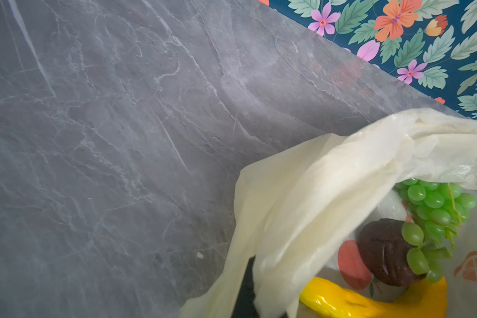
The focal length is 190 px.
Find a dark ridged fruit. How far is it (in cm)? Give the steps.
Location: (384, 252)
Edges: (364, 263), (411, 245)
Apparent size = √((411 − 364)² + (263 − 245)²) = 50 px
True size ≈ 5.0 cm
Distance = focal length × true size / apparent size = 190 × 5.0 / 50 = 19.0 cm
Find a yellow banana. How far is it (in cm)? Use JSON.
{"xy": [369, 306], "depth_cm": 16.5}
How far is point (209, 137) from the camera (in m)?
0.208
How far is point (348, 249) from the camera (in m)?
0.213
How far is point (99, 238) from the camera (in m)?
0.142
